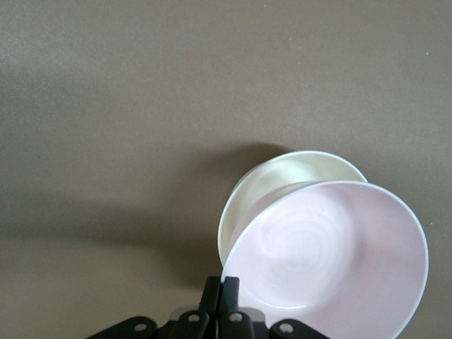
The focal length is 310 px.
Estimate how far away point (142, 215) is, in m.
0.227
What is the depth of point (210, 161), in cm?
22.7
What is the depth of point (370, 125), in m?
0.243
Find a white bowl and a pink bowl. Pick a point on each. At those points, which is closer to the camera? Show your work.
White bowl: pixel (279, 175), depth ≈ 23.3 cm
Pink bowl: pixel (334, 259), depth ≈ 20.5 cm
Compare the depths: 20.5 < 23.3
Closer to the camera: pink bowl
